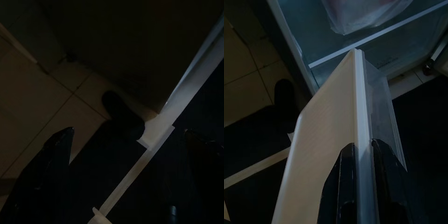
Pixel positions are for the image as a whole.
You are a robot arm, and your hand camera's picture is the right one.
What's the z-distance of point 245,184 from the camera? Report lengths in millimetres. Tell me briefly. Close to 672 millimeters.
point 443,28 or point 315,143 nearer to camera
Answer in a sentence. Point 315,143 sits closer.
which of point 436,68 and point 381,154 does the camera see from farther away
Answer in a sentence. It would be point 436,68.
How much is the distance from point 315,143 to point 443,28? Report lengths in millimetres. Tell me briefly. 586 millimeters
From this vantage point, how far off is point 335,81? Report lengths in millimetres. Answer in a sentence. It's roughly 229 millimeters from the lens.
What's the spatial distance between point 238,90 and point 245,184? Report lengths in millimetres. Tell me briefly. Approximately 373 millimeters.
